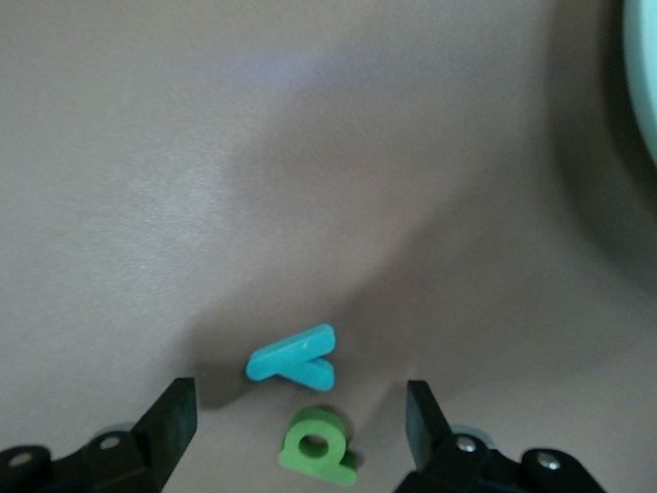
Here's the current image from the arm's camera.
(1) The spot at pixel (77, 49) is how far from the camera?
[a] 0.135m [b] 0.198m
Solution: [a] 0.135m
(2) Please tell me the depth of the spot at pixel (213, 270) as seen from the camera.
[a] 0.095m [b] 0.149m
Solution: [b] 0.149m
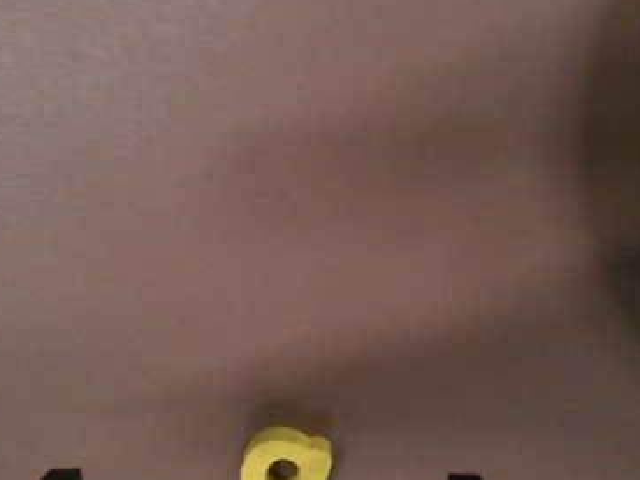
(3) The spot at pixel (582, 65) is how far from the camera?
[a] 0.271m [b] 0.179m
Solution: [b] 0.179m
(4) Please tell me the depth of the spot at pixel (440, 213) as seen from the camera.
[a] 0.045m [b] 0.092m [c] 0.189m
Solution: [c] 0.189m
